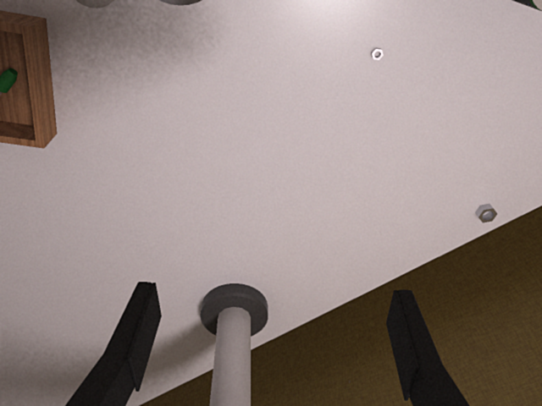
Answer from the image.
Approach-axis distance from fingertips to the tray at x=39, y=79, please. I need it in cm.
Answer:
28.3
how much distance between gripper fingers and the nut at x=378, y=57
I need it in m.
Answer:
0.339
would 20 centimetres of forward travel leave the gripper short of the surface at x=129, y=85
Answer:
Yep.
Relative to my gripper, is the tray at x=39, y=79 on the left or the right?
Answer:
left
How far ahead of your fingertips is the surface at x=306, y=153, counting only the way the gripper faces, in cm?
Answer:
32.5
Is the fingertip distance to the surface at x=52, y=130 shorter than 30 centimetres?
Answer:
Nope.
